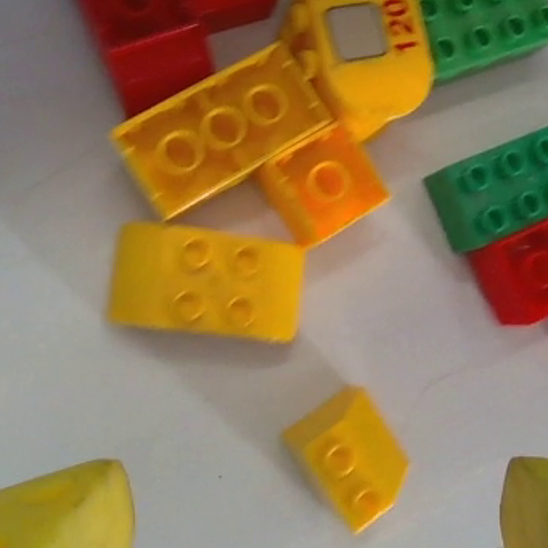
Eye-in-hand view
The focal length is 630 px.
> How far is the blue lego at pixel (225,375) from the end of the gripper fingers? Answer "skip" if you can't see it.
skip
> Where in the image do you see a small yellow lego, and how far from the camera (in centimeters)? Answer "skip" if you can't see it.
(346,458), 18.9 cm
